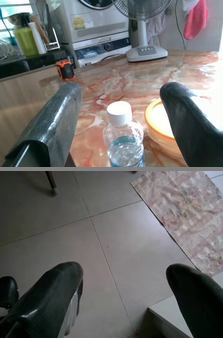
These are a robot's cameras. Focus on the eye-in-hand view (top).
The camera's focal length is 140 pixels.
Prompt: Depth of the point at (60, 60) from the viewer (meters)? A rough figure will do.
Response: 1.13 m

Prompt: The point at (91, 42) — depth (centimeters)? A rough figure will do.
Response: 114 cm

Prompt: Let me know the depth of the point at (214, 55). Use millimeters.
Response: 720 mm

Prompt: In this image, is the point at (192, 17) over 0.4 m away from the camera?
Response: Yes

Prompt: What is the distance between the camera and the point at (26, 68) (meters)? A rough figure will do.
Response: 1.02 m

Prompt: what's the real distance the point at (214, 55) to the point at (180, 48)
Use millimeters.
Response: 369 mm

